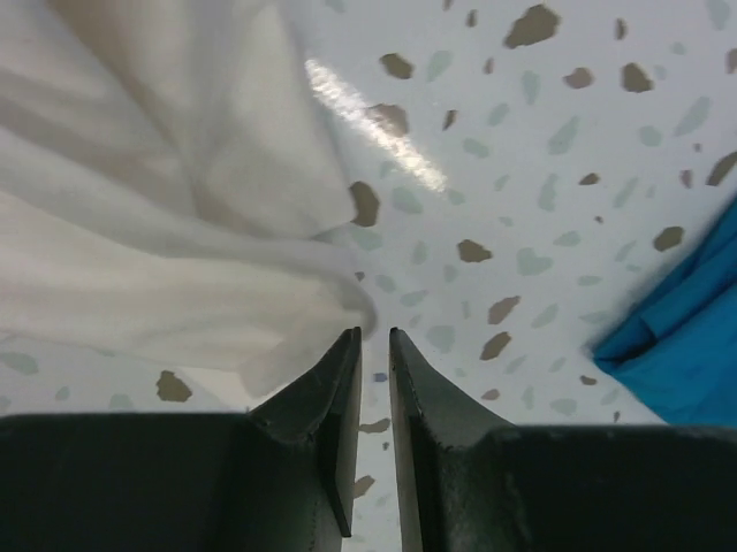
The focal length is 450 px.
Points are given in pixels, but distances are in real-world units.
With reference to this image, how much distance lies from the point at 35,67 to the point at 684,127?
268 mm

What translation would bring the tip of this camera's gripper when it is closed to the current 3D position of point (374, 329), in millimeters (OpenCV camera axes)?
(0, 6, 81)

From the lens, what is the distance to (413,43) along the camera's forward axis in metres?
0.179

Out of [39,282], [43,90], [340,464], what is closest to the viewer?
[340,464]

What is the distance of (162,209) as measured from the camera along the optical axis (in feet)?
0.503

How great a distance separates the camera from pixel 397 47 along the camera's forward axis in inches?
7.04

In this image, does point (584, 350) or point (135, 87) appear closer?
point (135, 87)

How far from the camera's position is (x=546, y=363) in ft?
0.875

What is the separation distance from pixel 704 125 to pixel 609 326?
0.115 m

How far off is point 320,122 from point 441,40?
59mm

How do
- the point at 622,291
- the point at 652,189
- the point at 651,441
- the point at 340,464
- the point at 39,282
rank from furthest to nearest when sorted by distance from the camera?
1. the point at 622,291
2. the point at 652,189
3. the point at 39,282
4. the point at 340,464
5. the point at 651,441

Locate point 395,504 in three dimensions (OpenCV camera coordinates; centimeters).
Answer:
(1.1, 14.2, 28.9)

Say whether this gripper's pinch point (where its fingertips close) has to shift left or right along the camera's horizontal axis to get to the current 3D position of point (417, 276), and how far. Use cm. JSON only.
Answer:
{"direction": "right", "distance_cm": 2.1}

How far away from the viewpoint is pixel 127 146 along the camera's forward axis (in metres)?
0.146

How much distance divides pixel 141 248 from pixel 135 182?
0.023 metres

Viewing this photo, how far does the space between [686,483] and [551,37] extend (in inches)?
8.07

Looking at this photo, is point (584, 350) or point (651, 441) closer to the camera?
point (651, 441)

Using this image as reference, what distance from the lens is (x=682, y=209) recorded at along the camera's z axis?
0.793 ft

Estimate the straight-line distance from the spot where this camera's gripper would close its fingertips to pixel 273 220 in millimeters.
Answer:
67

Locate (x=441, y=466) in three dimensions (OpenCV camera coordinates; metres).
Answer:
(0.007, 0.019, 0.047)

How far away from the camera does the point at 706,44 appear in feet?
0.676

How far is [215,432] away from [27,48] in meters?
0.155

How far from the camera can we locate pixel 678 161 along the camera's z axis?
22.9 cm

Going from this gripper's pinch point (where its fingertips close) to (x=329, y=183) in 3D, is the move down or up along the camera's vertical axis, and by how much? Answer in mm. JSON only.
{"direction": "up", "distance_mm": 59}

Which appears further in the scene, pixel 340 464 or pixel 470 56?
pixel 470 56

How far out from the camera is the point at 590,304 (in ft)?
0.837

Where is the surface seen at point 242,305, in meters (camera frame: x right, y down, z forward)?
(-0.053, 0.009, 0.178)
